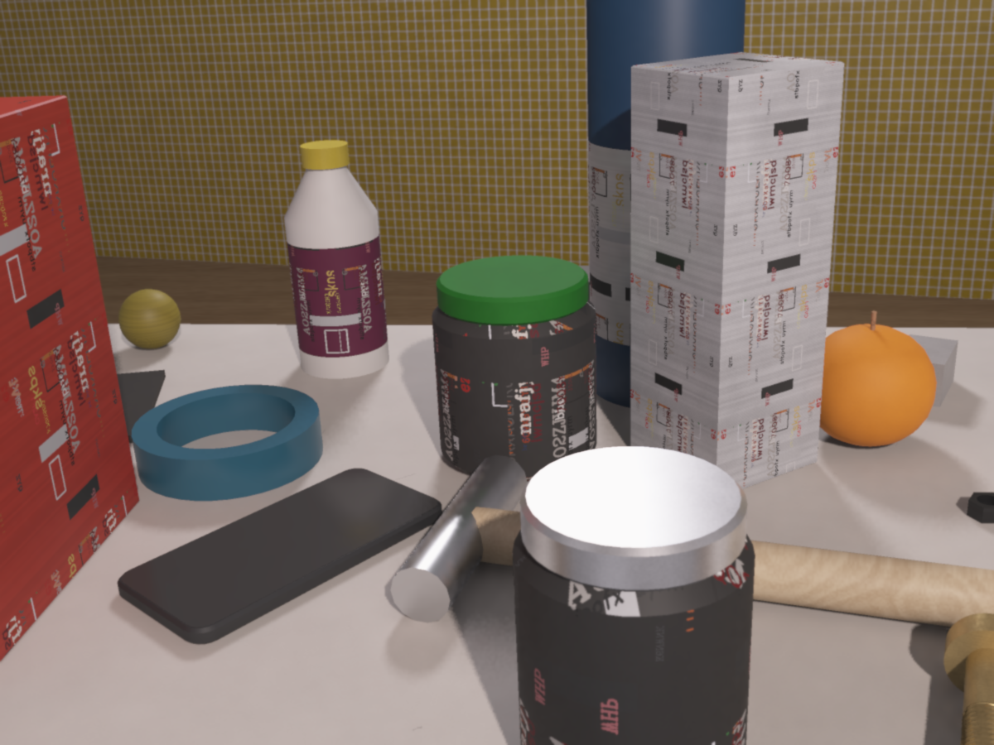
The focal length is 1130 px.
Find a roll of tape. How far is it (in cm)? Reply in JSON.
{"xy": [228, 463], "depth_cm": 58.5}
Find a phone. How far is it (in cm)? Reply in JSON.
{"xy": [276, 554], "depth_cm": 52.2}
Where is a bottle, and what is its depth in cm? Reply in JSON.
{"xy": [335, 268], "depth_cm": 71.8}
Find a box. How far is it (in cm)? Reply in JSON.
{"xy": [732, 257], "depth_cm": 52.6}
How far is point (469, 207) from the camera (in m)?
3.823
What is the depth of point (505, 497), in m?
0.540
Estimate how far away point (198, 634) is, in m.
0.468
